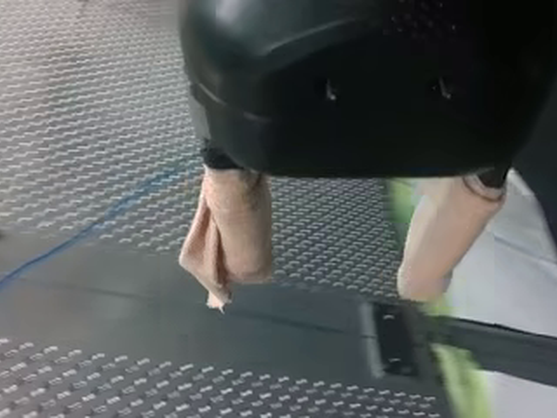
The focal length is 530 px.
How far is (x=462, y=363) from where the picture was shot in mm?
641

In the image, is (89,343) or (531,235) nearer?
(89,343)

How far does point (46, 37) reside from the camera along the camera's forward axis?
789mm

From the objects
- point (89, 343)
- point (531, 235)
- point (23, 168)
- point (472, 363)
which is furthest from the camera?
point (531, 235)

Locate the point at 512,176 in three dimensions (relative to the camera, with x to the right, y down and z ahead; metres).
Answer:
(0.484, -0.067, 1.071)

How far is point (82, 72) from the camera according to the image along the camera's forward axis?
0.763m

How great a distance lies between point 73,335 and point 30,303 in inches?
1.94

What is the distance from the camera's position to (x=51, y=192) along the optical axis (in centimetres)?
59.4

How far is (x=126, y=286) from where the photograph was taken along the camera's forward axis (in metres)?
0.544

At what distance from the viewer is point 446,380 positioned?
2.011 ft

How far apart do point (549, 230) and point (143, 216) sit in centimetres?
75.2

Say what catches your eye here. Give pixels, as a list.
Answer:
- cable [67,242]

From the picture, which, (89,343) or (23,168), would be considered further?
(23,168)

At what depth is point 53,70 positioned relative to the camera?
74.1 centimetres

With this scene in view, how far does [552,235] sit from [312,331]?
1.997 feet

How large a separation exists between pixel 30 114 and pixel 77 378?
1.164ft

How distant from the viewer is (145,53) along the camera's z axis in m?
0.858

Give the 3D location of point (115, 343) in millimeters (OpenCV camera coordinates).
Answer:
(-150, 125, 497)
